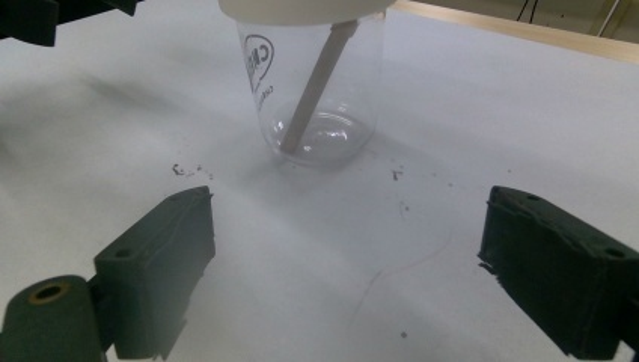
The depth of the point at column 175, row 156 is 210 millimeters.
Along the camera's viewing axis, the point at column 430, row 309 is 131 millimeters out.
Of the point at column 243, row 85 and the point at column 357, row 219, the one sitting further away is the point at column 243, row 85.
